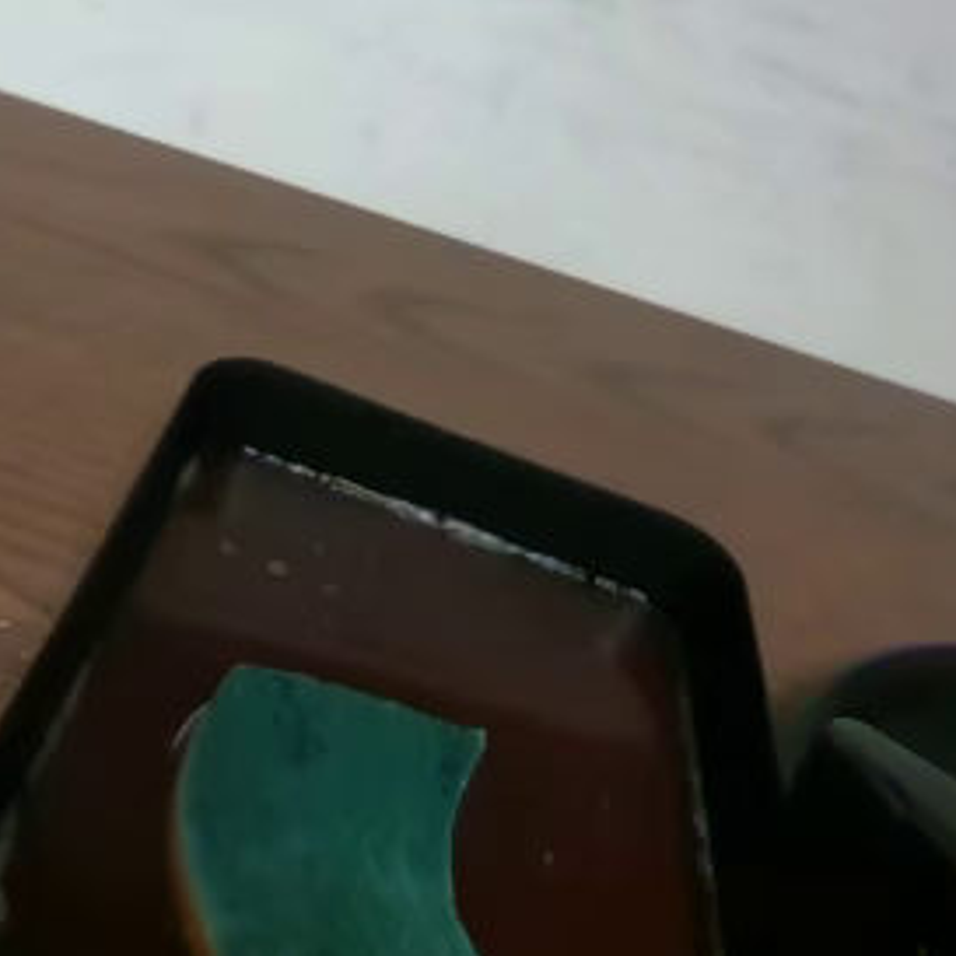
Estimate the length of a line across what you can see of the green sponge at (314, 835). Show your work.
Actual size: about 6.3 cm
Edge pixels: (176, 835), (453, 835)
Apparent size = 453 - 176 = 277 px
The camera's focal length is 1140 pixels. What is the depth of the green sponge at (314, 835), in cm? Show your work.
Depth = focal length * actual size / apparent size = 1140 * 6.3 / 277 = 25.9 cm
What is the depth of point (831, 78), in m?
0.545
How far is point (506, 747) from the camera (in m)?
0.317
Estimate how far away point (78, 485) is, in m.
0.358
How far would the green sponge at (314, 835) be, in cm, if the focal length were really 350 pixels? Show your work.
Depth = focal length * actual size / apparent size = 350 * 6.3 / 277 = 8.0 cm
